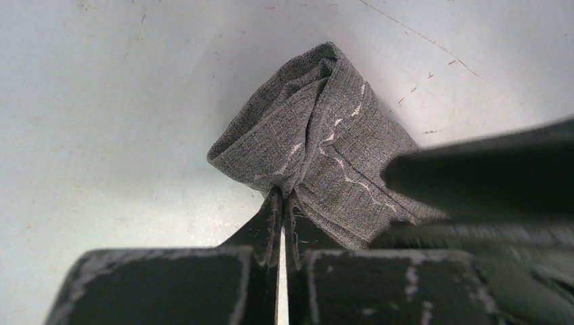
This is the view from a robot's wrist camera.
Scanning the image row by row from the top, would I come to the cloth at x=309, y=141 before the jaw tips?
Yep.
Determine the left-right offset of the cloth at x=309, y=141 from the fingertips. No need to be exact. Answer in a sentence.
The lateral offset of the cloth at x=309, y=141 from the gripper fingertips is 1 centimeter right.
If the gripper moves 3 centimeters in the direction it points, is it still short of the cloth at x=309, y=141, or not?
Nope.
